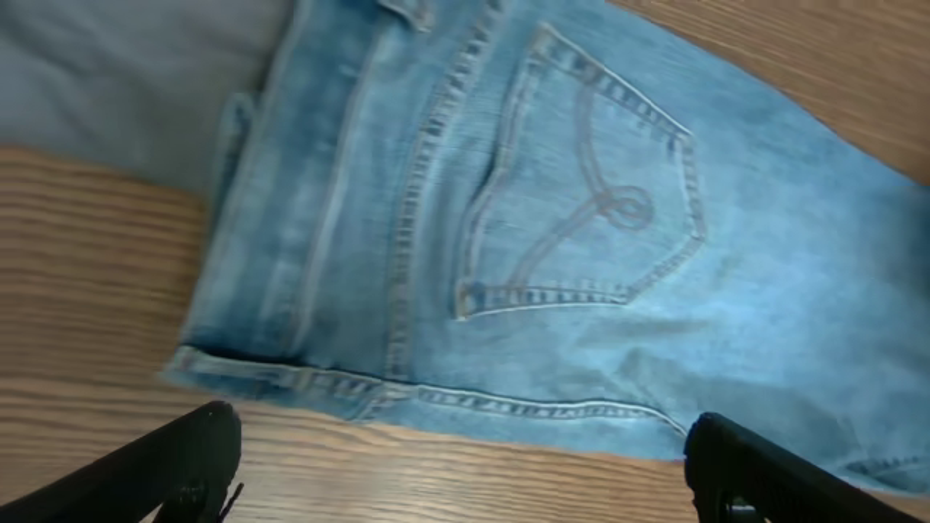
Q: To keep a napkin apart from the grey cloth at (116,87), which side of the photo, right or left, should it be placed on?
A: right
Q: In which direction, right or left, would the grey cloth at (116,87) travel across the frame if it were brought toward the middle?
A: right
